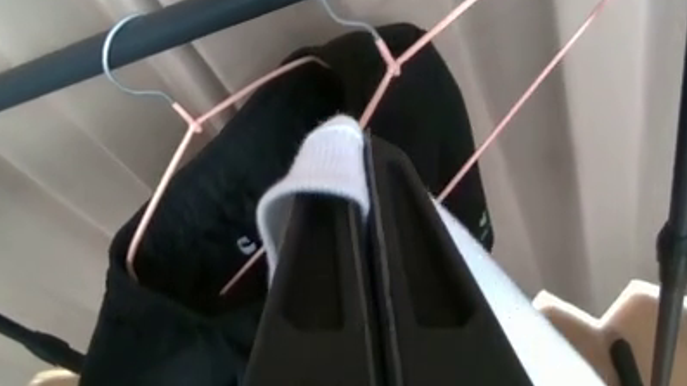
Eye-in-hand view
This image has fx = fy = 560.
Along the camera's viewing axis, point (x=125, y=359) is 432 mm out.
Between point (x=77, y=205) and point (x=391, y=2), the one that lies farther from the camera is point (x=77, y=205).
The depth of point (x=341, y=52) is 479 mm.
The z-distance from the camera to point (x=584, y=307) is 1250 mm.
